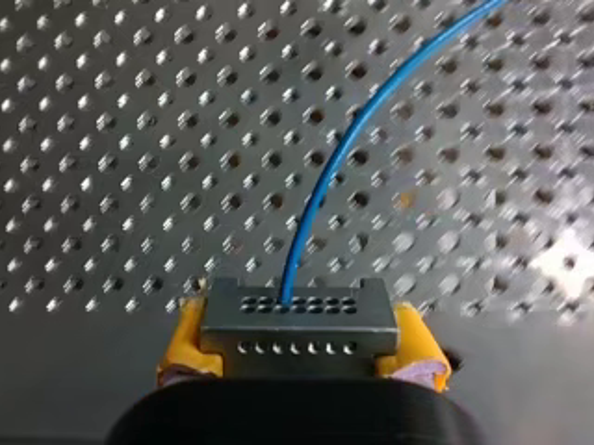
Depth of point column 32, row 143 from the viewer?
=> From the viewpoint of this photo, point column 32, row 143 is 0.274 m away.
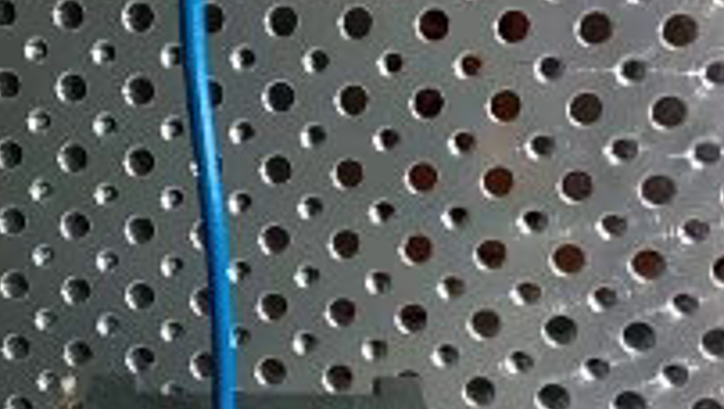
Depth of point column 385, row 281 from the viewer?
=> From the viewpoint of this photo, point column 385, row 281 is 0.309 m away.
